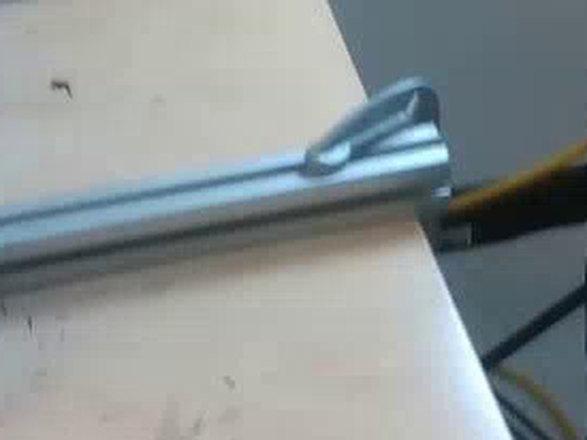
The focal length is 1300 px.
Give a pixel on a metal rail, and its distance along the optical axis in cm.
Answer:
(180, 206), 59.0 cm

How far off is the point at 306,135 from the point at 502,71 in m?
0.774

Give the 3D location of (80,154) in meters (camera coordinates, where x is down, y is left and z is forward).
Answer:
(-0.034, 0.111, 0.680)

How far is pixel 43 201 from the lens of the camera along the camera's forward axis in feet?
1.966

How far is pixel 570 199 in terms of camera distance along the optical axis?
166.7 centimetres

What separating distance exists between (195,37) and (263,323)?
9.90 inches

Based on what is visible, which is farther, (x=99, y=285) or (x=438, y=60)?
(x=438, y=60)

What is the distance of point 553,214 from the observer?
1677mm

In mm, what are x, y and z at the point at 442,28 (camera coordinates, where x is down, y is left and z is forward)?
(-195, -153, 1356)

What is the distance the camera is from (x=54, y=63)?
0.754 metres

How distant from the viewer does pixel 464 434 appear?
1.668ft

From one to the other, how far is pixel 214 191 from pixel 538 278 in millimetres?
1136

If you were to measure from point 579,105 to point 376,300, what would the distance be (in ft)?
3.106

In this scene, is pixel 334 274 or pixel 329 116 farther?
pixel 329 116

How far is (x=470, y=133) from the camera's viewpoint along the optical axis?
1.453 meters

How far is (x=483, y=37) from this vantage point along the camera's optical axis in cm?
137.7

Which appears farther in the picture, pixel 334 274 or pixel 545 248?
pixel 545 248

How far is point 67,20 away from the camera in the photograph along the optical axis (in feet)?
2.595
